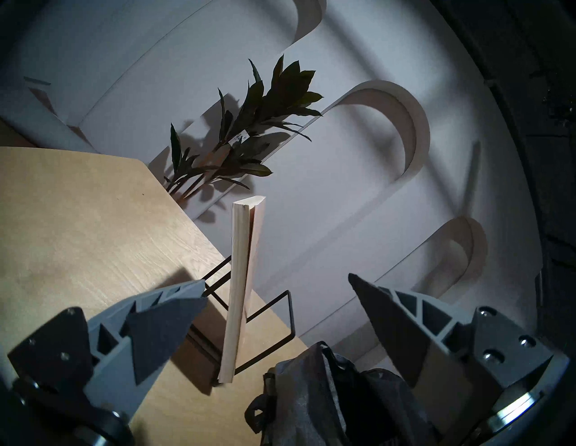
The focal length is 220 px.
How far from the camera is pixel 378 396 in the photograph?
1.233 feet

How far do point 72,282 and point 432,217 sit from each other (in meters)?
2.037

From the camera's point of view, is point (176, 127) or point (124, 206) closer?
point (124, 206)

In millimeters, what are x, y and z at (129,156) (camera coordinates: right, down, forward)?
(-1213, -510, 1583)

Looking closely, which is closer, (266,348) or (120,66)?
(266,348)

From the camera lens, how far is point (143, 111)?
1524 millimetres

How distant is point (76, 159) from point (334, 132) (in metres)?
1.658

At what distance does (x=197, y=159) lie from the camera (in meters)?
1.448

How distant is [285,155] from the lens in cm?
168.3

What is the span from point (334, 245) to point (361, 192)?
51.0 centimetres

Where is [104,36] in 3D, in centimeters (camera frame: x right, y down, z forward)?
(-137.0, -142.4, 120.8)

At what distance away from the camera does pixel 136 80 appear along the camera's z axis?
1471mm

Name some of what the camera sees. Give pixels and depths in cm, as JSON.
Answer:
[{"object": "bag", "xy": [310, 400], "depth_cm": 27.2}, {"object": "book", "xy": [239, 292], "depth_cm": 21.2}]

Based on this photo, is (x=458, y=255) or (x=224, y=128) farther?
(x=458, y=255)

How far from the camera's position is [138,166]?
1.647ft

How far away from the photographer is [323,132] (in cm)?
166.3

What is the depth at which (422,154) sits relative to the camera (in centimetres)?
161.3

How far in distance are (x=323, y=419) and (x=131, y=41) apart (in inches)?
85.98
